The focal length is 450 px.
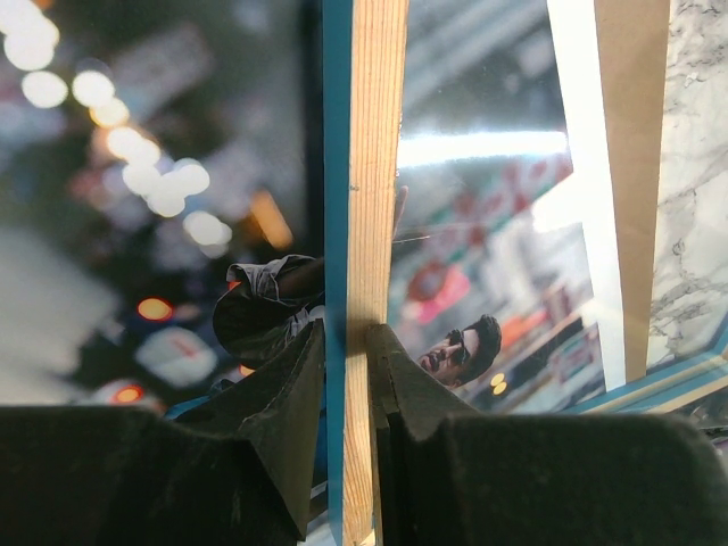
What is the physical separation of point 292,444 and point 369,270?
0.242 feet

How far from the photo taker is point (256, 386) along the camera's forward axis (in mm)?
91

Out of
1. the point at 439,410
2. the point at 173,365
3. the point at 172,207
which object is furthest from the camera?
the point at 173,365

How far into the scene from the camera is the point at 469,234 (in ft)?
0.578

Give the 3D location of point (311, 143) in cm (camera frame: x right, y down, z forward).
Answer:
(-1.7, -4.0, 13.3)

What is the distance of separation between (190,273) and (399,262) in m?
0.074

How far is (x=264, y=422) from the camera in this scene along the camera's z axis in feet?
0.227

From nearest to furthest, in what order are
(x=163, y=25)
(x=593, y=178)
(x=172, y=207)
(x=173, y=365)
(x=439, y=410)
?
(x=439, y=410) < (x=163, y=25) < (x=172, y=207) < (x=173, y=365) < (x=593, y=178)

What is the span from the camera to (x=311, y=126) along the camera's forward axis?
0.427ft

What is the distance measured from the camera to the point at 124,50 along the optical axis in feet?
0.341

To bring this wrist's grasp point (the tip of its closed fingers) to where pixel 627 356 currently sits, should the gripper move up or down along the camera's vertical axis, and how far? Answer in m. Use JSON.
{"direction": "down", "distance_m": 0.032}

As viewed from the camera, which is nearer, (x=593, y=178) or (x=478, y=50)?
(x=478, y=50)

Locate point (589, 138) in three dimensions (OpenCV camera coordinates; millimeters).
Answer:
(89, -56, 177)

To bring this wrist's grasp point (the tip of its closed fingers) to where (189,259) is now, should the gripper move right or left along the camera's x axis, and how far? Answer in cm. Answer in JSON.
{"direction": "left", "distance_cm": 4.8}

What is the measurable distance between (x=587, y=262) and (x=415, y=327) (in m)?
0.096

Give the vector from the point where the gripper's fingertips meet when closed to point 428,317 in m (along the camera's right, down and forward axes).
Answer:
(0.032, -0.002, 0.041)

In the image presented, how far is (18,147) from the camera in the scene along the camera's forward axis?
0.105 metres

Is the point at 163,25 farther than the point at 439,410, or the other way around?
the point at 163,25

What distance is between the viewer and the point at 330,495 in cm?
21.1

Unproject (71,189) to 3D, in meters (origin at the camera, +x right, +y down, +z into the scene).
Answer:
(-0.076, -0.023, 0.114)

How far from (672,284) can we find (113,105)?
0.304 metres

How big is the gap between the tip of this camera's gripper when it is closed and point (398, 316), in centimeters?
3.8

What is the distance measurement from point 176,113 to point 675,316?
322 mm

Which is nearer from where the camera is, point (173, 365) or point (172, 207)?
point (172, 207)

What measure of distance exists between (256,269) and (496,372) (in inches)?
5.68

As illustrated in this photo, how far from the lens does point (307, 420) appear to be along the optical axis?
0.329ft

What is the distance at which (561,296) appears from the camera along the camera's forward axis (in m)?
0.223
